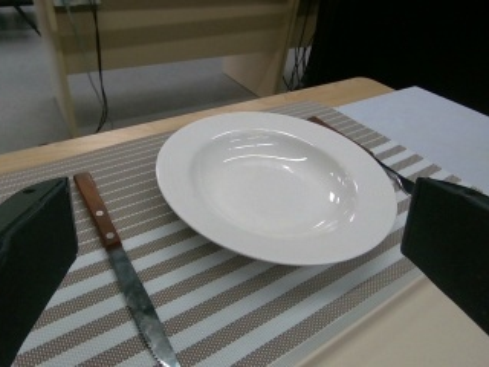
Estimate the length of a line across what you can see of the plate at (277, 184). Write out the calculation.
Actual size ≈ 20.5 cm
Opposite edges: (156, 160), (394, 215)
Apparent size = √((394 − 156)² + (215 − 160)²) = 244 px
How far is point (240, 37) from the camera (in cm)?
171.8
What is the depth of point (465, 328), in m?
0.228
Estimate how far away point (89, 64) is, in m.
1.405
